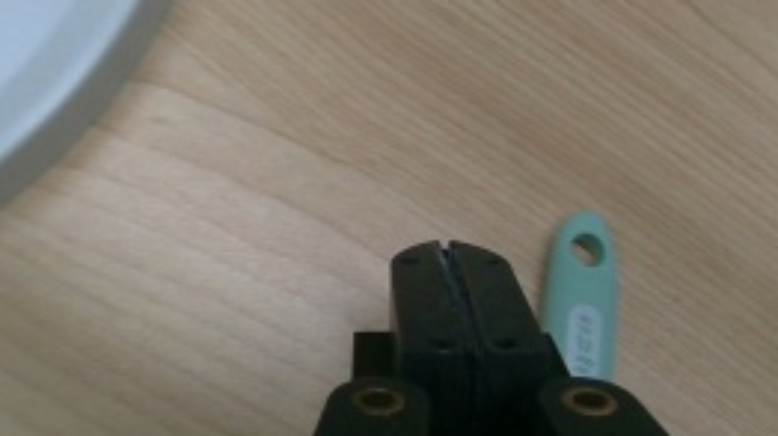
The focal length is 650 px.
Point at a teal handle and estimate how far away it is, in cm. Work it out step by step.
Pixel: (580, 298)
Edge pixels: (544, 295), (616, 295)
Span in the image = 616 − 544 = 72 px
Real span ≈ 1.5 cm
Distance = focal length × real span ÷ span in the image = 650 × 1.5 ÷ 72 = 13.5 cm
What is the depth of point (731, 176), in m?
0.150
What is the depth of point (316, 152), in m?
0.139
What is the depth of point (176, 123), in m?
0.138
